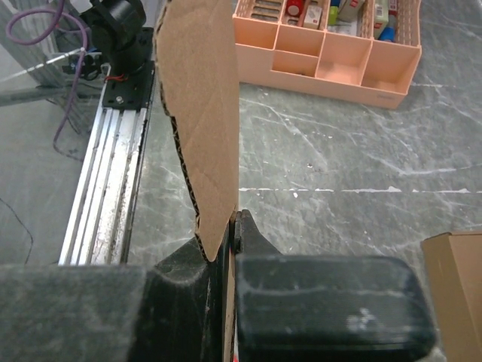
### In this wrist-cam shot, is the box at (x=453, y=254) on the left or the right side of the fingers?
right

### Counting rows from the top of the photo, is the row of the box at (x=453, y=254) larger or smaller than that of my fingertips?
larger

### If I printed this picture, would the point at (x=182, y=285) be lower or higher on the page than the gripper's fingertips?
lower

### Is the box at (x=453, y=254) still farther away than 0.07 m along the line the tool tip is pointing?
yep

